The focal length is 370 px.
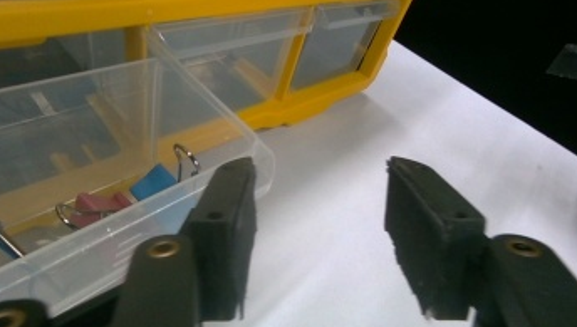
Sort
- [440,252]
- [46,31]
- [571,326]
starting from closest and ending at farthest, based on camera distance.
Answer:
[571,326], [440,252], [46,31]

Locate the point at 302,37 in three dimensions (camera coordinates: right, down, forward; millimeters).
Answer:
(10, -90, 262)

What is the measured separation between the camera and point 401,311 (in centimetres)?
22.3

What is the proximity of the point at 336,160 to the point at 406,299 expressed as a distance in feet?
0.400

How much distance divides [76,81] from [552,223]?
0.381m

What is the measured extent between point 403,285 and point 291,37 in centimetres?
18.5

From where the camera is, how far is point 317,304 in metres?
0.210

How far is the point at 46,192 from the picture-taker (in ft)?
0.558

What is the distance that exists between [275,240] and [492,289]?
0.173 meters

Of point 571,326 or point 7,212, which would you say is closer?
point 571,326

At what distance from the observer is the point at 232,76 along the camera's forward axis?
0.243m

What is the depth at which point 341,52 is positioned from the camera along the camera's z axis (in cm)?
32.8

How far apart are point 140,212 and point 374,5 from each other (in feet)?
0.862

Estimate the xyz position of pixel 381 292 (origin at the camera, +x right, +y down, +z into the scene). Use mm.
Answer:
(58, 81, 228)

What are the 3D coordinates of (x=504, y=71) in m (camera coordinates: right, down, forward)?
(0.464, -0.198, 0.780)

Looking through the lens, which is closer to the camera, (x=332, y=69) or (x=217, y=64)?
(x=217, y=64)

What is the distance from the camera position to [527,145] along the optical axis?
41.4cm

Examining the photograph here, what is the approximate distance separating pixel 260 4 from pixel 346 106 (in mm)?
181

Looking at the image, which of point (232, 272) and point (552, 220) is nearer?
point (232, 272)

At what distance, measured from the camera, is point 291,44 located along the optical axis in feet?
0.866

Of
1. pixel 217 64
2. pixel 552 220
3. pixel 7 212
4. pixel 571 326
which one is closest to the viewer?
pixel 571 326

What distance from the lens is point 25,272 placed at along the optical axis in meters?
0.087

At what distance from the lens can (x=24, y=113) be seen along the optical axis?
13.4 cm
